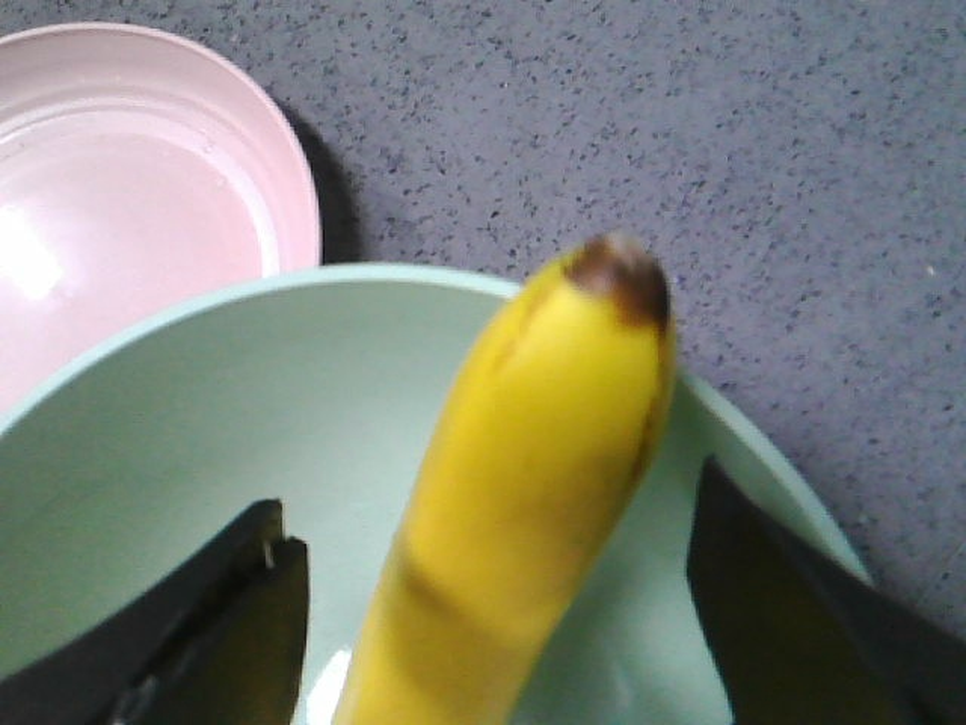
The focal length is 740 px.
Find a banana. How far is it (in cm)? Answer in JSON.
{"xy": [554, 411], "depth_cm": 10.3}
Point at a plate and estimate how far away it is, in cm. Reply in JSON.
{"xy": [156, 180], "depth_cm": 27.0}
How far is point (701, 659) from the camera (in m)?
0.183
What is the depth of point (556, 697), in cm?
20.0
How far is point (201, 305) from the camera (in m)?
0.155
